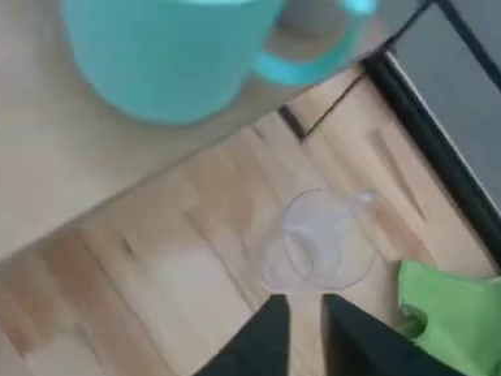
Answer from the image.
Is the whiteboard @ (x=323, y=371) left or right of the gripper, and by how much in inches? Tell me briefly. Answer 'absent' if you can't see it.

absent

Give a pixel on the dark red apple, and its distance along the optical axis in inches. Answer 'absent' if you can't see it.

absent

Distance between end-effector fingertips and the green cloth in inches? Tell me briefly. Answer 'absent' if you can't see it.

The straight-line distance between the gripper tips and the green cloth is 14.2 inches.

